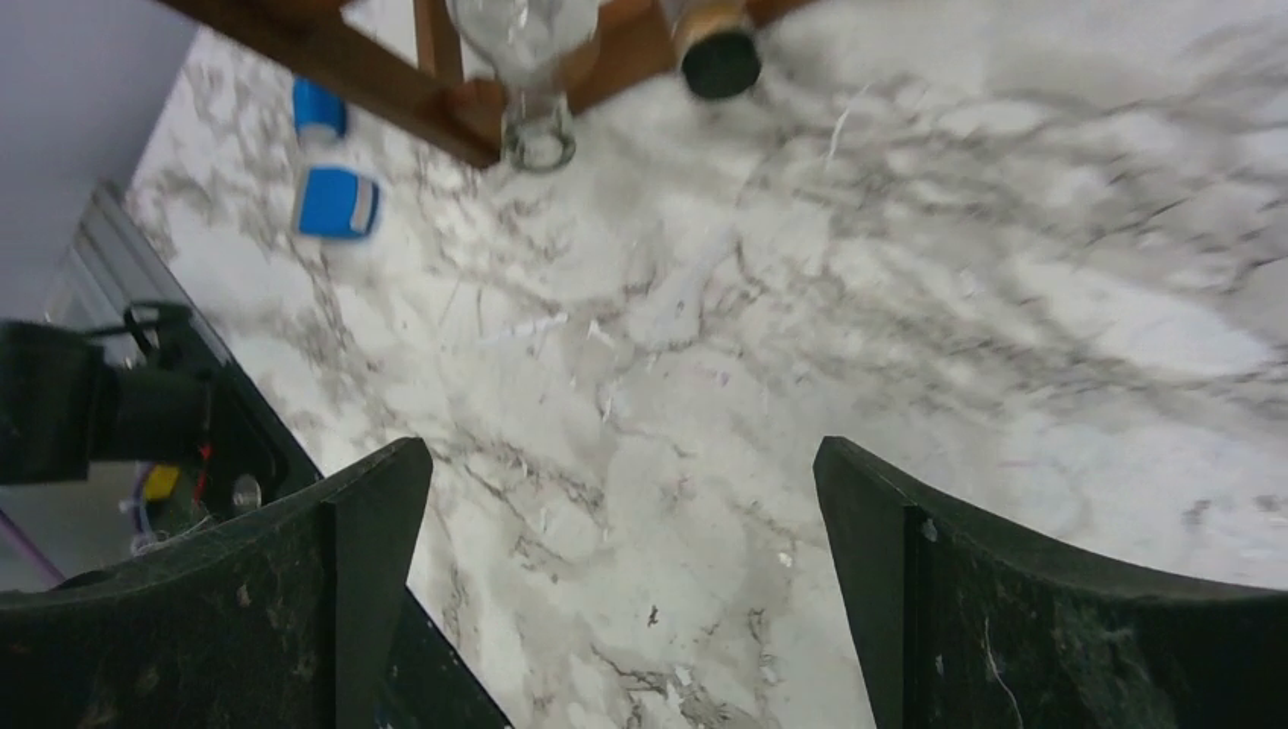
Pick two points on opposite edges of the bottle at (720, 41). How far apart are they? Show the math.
Physical span: about 2.7 cm
Opposite edges: (677, 54), (750, 33)
Apparent span = sqrt((750 - 677)^2 + (54 - 33)^2) = 76 px
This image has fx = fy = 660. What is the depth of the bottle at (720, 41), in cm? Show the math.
Depth = focal length * physical span / apparent span = 660 * 2.7 / 76 = 23.4 cm
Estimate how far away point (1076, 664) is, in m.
0.061
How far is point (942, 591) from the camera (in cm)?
8.8
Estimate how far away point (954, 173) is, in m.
0.244
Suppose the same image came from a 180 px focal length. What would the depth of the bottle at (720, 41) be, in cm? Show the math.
Depth = focal length * physical span / apparent span = 180 * 2.7 / 76 = 6.4 cm
